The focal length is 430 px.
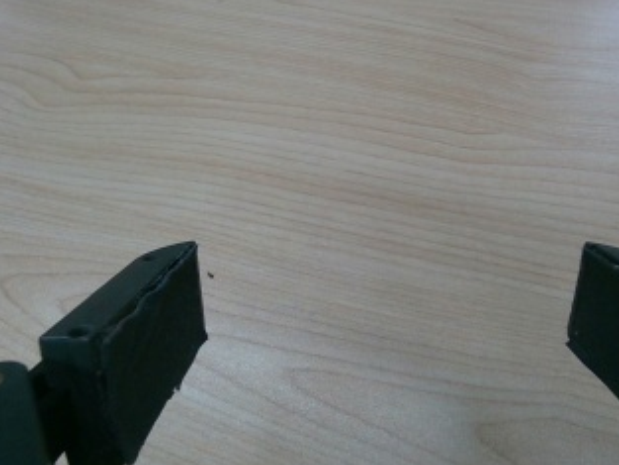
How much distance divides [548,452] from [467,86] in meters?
0.166

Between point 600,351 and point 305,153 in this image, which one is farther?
point 305,153

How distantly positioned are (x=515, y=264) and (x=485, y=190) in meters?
0.035

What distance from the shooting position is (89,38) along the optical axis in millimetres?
270

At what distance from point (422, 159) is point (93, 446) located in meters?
0.156

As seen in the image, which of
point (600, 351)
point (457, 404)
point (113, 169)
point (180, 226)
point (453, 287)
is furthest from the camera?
point (113, 169)

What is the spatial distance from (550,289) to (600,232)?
0.035 meters

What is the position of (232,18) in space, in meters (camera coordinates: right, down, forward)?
(-0.047, -0.132, 0.269)

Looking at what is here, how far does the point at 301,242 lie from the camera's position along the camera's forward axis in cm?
16.5

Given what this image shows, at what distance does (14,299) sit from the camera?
0.538 feet

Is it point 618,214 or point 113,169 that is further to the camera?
point 113,169

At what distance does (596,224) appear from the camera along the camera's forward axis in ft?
0.507

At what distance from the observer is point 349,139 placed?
0.196 meters

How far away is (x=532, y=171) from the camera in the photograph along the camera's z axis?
6.82 inches

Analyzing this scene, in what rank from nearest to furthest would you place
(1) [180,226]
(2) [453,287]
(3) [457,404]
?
1. (3) [457,404]
2. (2) [453,287]
3. (1) [180,226]

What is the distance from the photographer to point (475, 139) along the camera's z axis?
187 millimetres

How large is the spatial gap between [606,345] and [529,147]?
127mm

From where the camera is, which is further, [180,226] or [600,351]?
[180,226]

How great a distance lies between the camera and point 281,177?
7.33 inches

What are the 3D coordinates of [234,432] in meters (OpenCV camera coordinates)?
(-0.022, 0.058, 0.128)

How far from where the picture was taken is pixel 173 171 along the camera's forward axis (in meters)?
0.195

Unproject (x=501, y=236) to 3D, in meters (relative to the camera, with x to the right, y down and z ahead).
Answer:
(0.072, 0.001, 0.156)

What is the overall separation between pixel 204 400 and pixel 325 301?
0.049 meters
